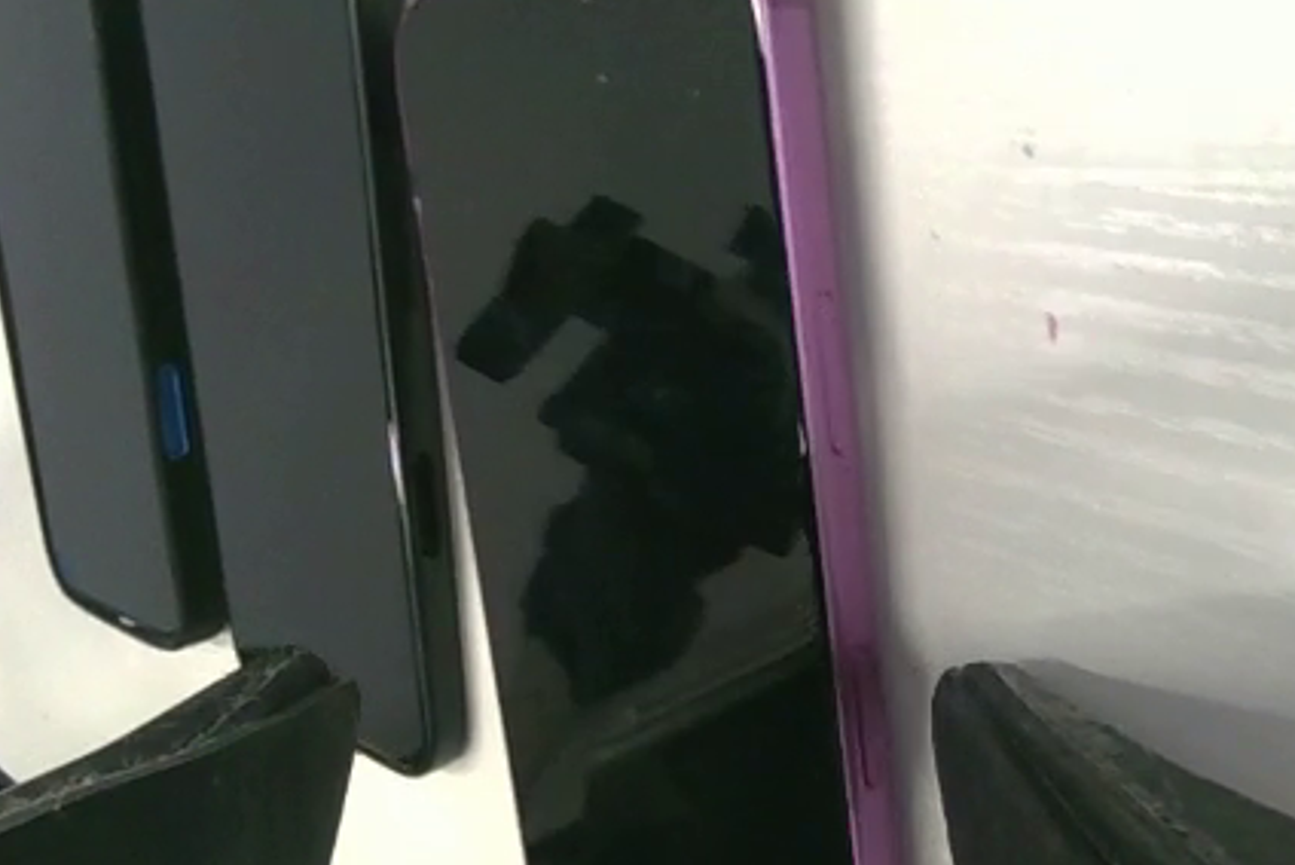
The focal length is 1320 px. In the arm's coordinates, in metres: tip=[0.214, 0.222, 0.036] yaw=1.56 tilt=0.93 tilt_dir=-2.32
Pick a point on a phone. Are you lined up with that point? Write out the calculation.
Phone: at (606, 62)
Spot straight below the gripper: (771, 632)
Error right in the picture ~ -0.029 m
Error up in the picture ~ 0.068 m
Picture right, in the arm's axes = (cos(yaw), sin(yaw)) = (cos(1.56), sin(1.56)) = (0.011, 1.000)
Picture up, in the arm's axes = (-sin(yaw), cos(yaw)) = (-1.000, 0.011)
Move = error right * picture right + error up * picture up = -0.029 * (0.011, 1.000) + 0.068 * (-1.000, 0.011) = (-0.068, -0.028) m
New position = tip + move = (0.214, 0.222) + (-0.068, -0.028) = (0.146, 0.194) m
Distance to move = sqrt((-0.068)**2 + (-0.028)**2) = 0.074 m
Lined up (within 0.02 m)? 0.074 >= 0.02, so no
